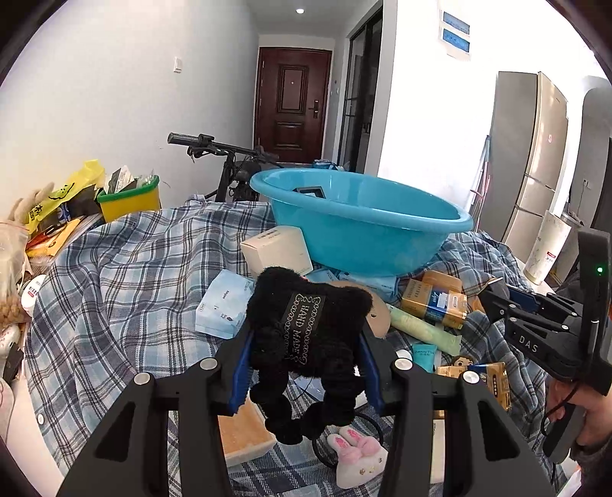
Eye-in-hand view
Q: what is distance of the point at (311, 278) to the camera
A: Around 28.2cm.
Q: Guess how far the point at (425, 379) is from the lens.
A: Around 6.3cm.
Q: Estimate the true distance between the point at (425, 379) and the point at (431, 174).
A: Around 182.6cm.
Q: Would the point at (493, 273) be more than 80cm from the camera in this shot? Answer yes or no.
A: No.
